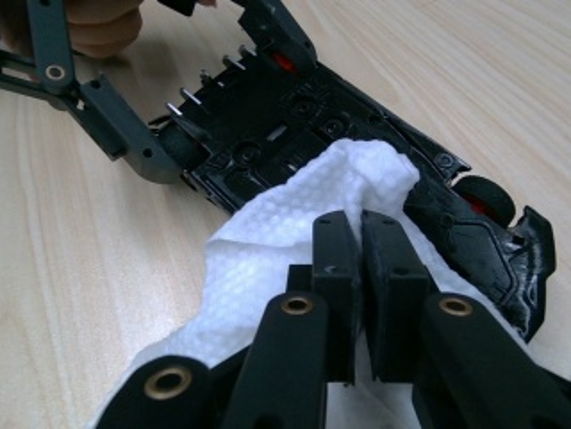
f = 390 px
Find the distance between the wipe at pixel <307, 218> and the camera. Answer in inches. About 3.7 in
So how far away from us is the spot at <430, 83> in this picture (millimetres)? About 197 mm
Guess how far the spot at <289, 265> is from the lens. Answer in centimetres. About 8.2 cm
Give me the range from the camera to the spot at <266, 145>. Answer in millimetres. About 145 mm
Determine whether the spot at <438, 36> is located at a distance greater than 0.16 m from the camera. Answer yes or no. Yes
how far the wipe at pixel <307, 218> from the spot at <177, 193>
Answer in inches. About 3.8 in
